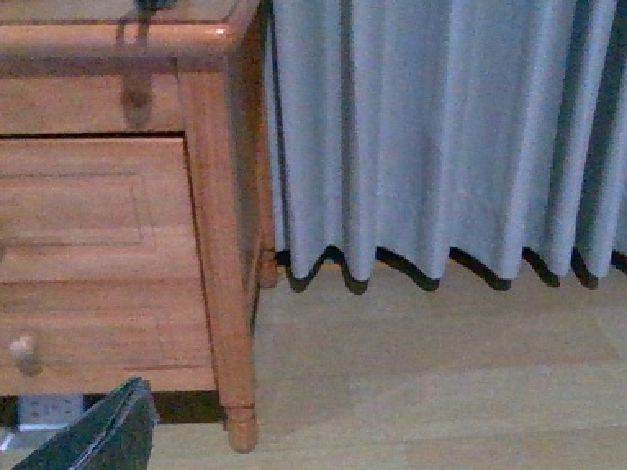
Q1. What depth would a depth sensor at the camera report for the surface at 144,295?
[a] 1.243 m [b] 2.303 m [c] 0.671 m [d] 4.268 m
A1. [c]

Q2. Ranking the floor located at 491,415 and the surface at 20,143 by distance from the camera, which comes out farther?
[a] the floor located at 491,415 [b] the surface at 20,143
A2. [a]

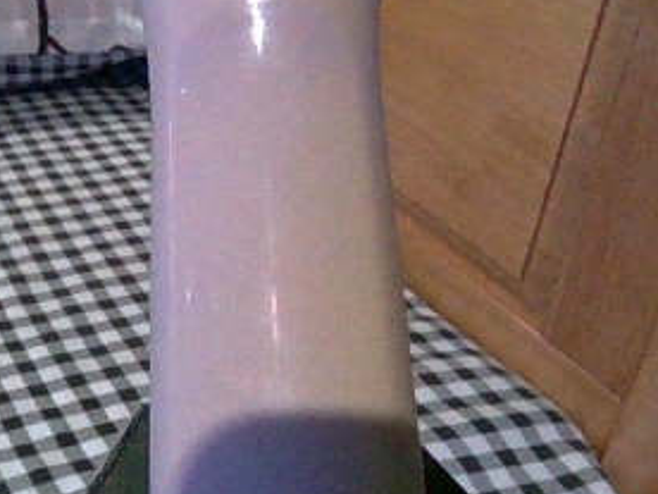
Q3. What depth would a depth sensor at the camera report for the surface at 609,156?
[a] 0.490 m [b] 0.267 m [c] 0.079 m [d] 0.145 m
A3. [a]

